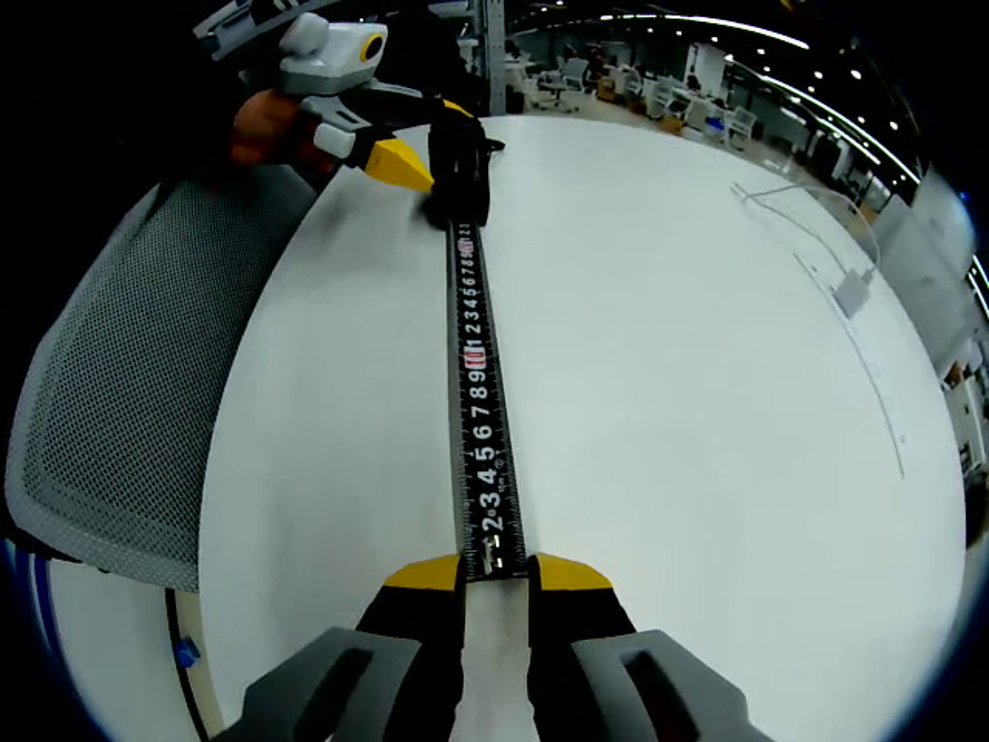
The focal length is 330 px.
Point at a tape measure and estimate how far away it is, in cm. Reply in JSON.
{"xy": [492, 544], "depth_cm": 10.7}
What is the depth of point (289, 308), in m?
0.20
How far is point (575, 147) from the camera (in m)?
0.33
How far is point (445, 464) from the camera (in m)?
0.15
